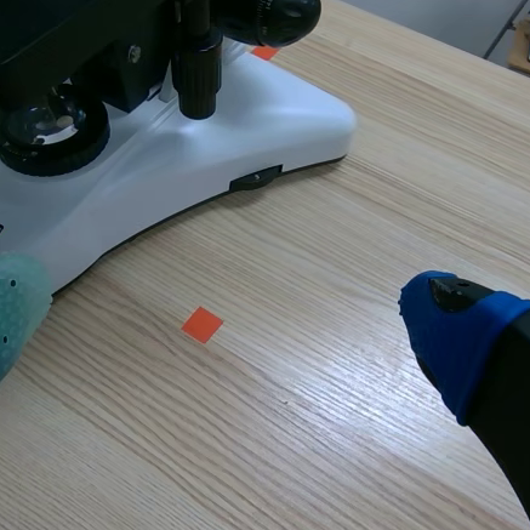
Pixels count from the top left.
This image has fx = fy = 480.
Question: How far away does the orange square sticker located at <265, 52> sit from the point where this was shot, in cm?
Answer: 44.0 cm

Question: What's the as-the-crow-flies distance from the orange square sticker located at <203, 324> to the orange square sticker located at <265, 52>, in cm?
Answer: 28.0 cm

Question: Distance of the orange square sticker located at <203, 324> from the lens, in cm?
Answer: 29.9 cm

